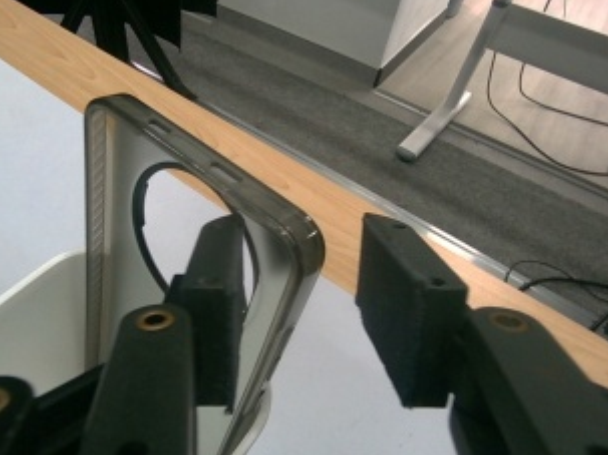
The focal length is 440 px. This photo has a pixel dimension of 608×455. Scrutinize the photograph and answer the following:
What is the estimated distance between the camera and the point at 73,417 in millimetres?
61

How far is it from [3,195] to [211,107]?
120.9 centimetres

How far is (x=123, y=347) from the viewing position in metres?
0.06

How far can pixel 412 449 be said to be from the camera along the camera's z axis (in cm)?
22.9

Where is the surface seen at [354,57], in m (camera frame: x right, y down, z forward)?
(0.179, -0.623, 1.619)

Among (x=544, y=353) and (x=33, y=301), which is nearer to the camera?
(x=544, y=353)

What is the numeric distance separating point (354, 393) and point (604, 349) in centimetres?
18.6

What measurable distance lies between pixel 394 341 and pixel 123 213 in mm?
98

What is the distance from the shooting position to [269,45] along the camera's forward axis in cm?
174.5

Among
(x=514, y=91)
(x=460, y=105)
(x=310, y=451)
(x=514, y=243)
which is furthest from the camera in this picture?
(x=514, y=91)

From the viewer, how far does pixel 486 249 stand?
123.5 cm

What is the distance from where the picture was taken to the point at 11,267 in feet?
0.83

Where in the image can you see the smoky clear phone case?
[169,251]

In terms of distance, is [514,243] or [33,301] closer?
[33,301]

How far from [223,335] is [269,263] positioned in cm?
2.4

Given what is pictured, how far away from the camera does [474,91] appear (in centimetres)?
177.0

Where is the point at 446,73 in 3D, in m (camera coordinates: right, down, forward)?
(0.571, -0.626, 1.828)

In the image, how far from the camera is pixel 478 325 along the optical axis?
0.229 ft
